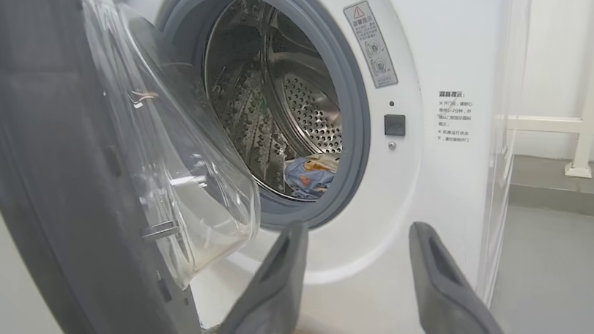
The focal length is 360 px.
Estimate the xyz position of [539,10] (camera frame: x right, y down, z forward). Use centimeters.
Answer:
(72.5, -47.6, 103.1)

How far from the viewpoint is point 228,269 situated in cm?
59.4

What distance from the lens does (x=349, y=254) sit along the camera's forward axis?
18.49 inches

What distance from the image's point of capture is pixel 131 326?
0.665ft

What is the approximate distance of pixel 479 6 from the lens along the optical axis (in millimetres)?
279

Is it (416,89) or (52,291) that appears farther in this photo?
(416,89)

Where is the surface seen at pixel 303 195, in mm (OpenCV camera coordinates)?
(9, 49, 611)

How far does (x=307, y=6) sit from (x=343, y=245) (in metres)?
0.29

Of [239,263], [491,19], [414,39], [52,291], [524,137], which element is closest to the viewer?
[52,291]

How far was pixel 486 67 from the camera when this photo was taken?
29.1 cm

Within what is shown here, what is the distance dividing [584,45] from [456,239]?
103.4 centimetres

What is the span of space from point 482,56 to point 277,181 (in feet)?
1.46

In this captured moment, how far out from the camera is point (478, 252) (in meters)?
0.35

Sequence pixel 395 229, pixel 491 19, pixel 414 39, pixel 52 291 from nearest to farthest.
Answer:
1. pixel 52 291
2. pixel 491 19
3. pixel 414 39
4. pixel 395 229

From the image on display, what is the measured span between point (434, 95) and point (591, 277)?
29.57 inches

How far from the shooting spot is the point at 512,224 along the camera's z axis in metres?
0.96

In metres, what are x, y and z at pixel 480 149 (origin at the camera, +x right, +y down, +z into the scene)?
(0.167, -0.017, 0.314)

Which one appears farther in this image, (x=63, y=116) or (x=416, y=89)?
(x=416, y=89)

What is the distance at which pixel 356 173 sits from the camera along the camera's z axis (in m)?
0.42

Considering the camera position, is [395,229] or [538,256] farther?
[538,256]

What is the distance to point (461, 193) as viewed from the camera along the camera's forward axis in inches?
13.32

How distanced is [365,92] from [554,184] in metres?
0.95

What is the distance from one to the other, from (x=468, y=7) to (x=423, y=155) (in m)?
0.13
